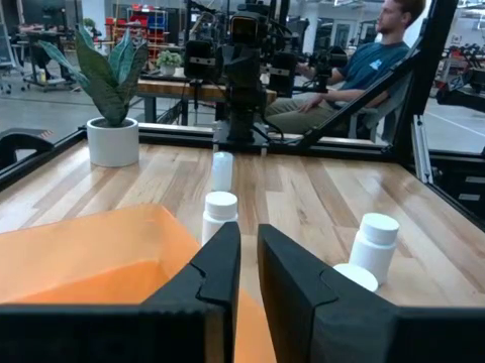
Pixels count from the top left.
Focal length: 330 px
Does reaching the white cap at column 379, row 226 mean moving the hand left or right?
right

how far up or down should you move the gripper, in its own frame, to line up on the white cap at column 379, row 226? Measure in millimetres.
down by 95

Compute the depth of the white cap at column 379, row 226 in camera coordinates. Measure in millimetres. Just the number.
325

